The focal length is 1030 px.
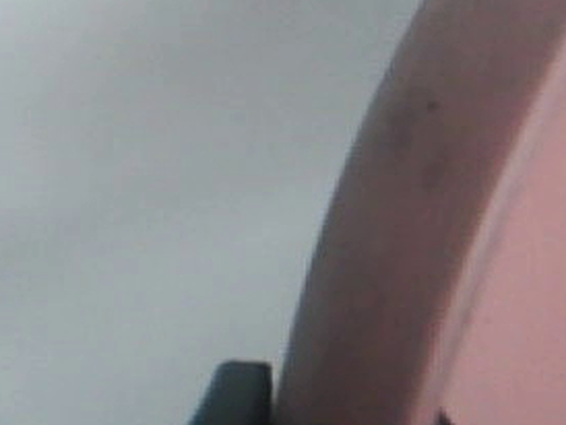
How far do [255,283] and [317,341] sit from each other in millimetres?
217

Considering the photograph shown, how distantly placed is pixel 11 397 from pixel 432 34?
204 mm

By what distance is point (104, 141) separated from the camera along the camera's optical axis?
0.259 metres

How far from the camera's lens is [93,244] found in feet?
0.868

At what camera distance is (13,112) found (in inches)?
9.52

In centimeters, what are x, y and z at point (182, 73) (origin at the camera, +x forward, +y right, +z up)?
(26.8, -2.6, 3.6)

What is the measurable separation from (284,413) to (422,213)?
2.4 cm

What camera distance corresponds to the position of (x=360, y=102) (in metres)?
0.313

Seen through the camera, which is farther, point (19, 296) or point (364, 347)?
point (19, 296)

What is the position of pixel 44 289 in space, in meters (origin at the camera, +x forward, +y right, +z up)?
(0.260, -0.059, -0.019)

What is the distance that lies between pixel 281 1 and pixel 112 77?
56mm

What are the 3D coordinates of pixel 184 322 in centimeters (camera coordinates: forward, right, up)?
(29.2, -2.7, -3.1)

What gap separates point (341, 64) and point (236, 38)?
0.041 meters

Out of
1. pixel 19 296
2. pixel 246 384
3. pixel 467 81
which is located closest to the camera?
pixel 467 81

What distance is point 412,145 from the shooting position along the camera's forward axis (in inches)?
3.25

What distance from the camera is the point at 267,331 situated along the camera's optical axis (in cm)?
31.3

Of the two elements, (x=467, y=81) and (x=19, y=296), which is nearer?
(x=467, y=81)

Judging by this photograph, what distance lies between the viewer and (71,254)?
26.2 cm

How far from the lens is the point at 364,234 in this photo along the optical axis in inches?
3.30

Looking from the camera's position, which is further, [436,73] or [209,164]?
[209,164]

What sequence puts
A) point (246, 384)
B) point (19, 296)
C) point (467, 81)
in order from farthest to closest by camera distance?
point (19, 296) → point (246, 384) → point (467, 81)

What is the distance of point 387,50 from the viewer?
0.314 m

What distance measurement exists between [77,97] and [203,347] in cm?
8.7
